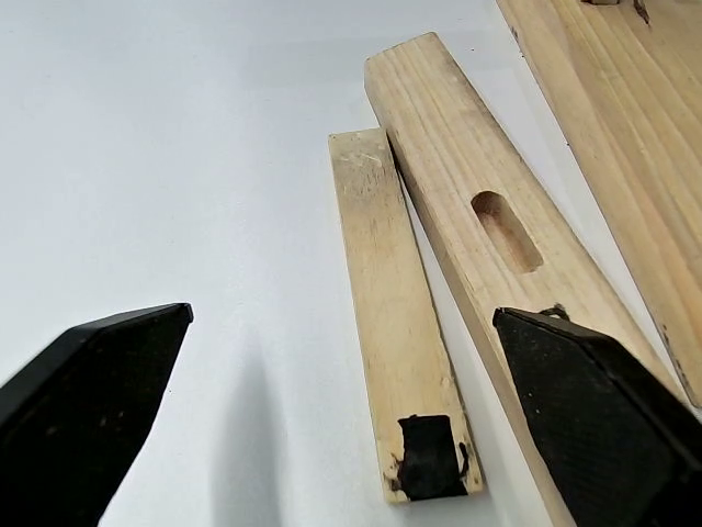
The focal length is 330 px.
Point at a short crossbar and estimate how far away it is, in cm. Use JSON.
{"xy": [389, 329], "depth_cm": 10.2}
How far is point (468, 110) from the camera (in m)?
0.127
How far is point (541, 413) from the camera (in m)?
0.074
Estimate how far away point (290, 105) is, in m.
0.170
